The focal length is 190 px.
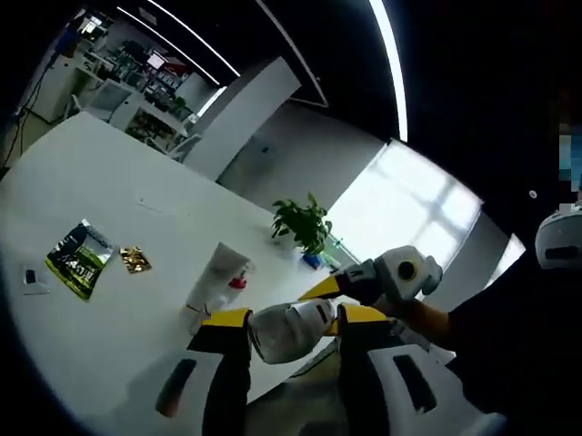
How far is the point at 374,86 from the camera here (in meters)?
2.051

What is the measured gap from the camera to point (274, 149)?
136.04 inches

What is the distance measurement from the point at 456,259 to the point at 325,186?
2.162 metres

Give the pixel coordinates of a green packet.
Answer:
[77,259]

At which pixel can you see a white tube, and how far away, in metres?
(215, 272), 0.288 metres

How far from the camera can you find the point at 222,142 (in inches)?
107.96

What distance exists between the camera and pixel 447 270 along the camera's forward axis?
5.711ft

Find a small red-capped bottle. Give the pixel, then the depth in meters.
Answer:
[238, 283], 0.324 meters

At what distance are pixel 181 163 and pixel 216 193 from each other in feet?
6.573

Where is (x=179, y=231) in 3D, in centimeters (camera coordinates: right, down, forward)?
(-35.7, 4.1, 52.2)

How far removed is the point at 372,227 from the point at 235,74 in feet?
16.918

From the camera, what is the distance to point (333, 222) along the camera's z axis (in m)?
2.671

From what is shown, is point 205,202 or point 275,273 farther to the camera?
point 205,202

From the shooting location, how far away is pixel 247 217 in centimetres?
117.0

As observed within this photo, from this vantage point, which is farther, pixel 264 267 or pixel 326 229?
pixel 326 229

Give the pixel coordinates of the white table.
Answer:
(109, 182)

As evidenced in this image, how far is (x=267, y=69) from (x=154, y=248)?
3.106 meters

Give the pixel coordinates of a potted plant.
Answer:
[303,221]

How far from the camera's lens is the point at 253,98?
2.565 meters

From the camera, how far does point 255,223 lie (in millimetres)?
1190

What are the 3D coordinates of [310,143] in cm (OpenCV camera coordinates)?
(27.9, -128.7, 317.0)

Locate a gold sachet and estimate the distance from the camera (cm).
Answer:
(136,261), 29.9 cm
